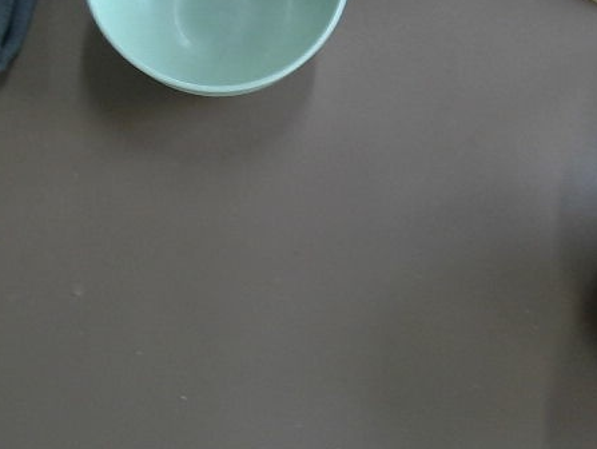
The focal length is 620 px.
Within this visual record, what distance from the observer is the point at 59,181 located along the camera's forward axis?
13.75 inches

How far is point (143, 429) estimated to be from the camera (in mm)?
339

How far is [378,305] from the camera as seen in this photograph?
0.358 m

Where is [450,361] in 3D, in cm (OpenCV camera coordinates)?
(8.8, 7.9, 35.8)

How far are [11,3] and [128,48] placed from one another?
0.300 feet

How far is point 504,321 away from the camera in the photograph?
1.189ft

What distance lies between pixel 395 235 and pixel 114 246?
0.533 feet

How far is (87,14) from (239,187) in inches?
5.37

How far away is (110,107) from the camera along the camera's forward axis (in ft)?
1.168

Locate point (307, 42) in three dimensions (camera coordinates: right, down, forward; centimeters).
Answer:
(0.5, -9.6, 32.4)

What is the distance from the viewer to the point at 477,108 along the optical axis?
376 mm

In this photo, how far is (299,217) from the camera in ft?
1.179

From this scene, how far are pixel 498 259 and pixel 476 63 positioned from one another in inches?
4.72

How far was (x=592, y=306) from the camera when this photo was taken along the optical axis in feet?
1.202

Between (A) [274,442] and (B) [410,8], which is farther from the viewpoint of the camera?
(B) [410,8]

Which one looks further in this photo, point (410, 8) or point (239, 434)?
point (410, 8)

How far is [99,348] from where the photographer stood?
34.2 centimetres

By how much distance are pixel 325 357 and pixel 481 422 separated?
97 millimetres

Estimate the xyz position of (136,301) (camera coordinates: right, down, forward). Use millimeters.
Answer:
(-91, 43, 346)

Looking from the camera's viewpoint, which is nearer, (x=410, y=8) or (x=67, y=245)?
(x=67, y=245)

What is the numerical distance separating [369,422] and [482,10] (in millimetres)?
257
